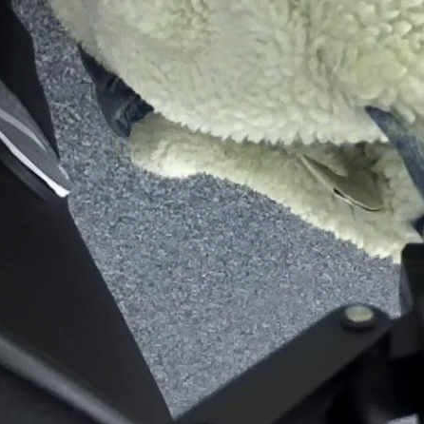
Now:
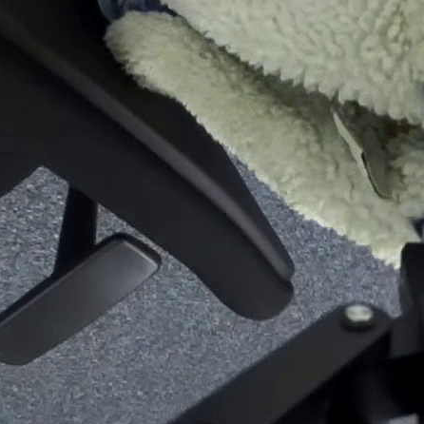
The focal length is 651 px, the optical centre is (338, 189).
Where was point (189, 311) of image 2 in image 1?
hidden
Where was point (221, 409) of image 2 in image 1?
on the gripper
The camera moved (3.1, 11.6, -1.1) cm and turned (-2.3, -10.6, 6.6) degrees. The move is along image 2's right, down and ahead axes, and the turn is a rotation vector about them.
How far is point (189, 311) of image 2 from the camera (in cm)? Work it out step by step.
Match in image 1: hidden, so can't triangulate
Depth ≈ 189.6 cm
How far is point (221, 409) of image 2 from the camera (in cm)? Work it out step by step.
Match in image 1: it moves with the camera, so can't triangulate
Depth ≈ 9.5 cm
